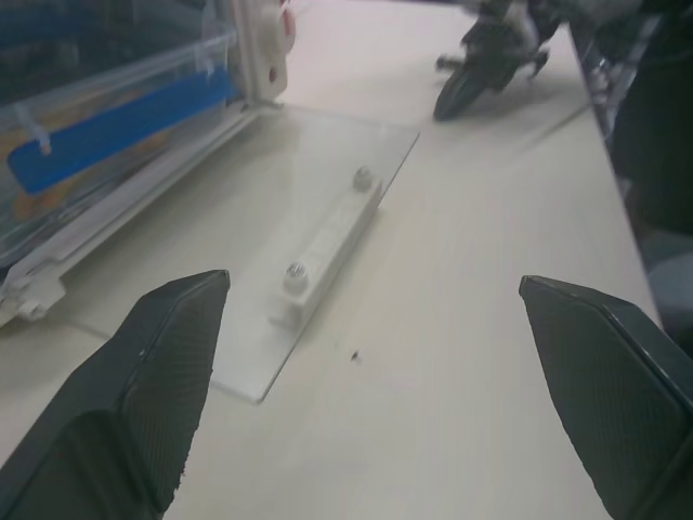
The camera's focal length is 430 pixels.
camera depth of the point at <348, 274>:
25.8 centimeters
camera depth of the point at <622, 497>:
6.6 centimeters
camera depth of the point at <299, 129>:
38.5 centimeters
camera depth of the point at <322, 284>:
24.3 centimeters
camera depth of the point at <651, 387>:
6.1 centimeters
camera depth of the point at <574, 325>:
7.9 centimeters
